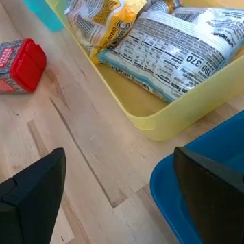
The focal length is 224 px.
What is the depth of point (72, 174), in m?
0.234
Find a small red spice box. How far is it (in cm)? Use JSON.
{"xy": [9, 65], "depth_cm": 28.6}
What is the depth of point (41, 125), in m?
0.282
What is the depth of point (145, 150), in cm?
21.9
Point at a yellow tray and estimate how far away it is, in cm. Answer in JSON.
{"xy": [207, 103], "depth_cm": 18.8}
